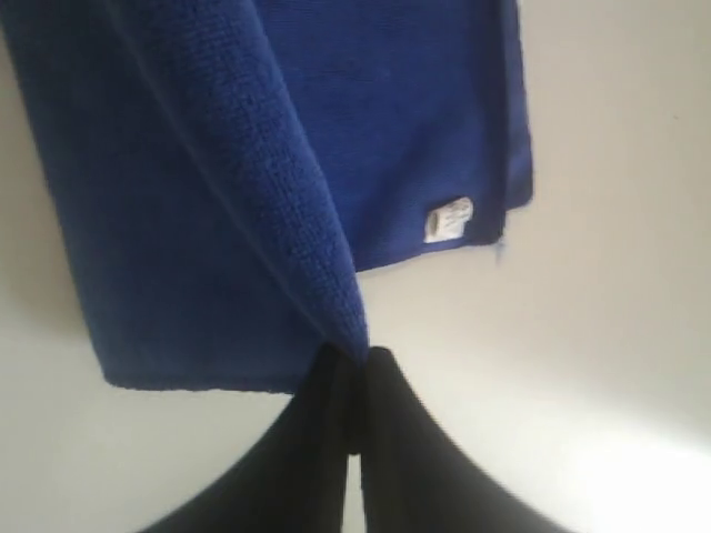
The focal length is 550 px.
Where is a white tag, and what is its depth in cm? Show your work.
Pixel: (447, 218)
Opposite edges: (445, 205), (451, 239)
Apparent span = sqrt((451 - 445)^2 + (239 - 205)^2) = 35 px
True span: about 1.8 cm
Distance = focal length * true span / apparent span = 550 * 1.8 / 35 = 28.3 cm
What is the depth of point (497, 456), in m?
0.318
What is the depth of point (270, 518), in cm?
6.0
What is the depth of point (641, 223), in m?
0.377
